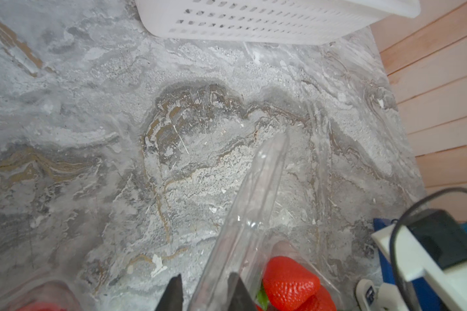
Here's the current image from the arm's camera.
Relative to the gripper, how far over to the left or right is the white perforated basket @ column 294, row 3? Answer in inches. No need to be exact. Say it as you would aloud. Three inches to the right
To point directly at the white perforated basket, which way does the arm need to shift in the wrist camera view, upward or downward? Up
Should the end effector go left or right so it's aligned with the container @ column 248, row 219? Right
do i go right to grab the red strawberry @ column 289, row 284? Yes
In image space from the wrist cam, does the gripper go up or down toward the red strawberry @ column 289, row 284? Down
